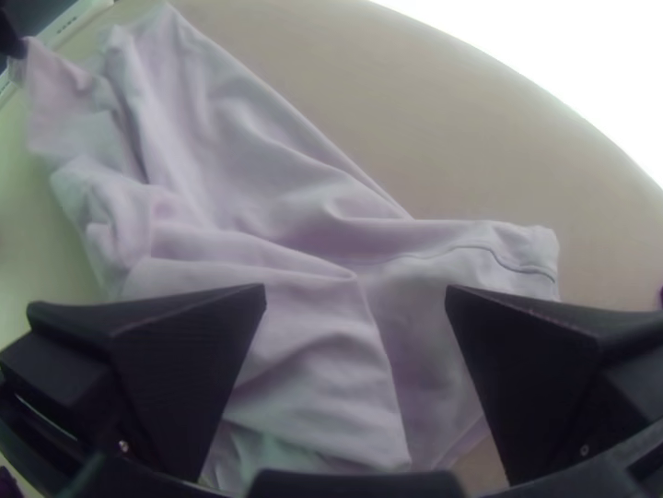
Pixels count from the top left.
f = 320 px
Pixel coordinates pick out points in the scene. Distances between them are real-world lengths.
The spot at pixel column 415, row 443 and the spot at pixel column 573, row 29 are 20.1 inches apart.
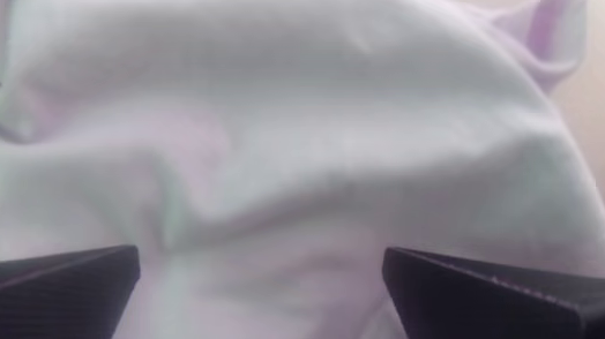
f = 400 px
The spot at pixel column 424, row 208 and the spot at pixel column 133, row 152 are 3.3 inches apart.
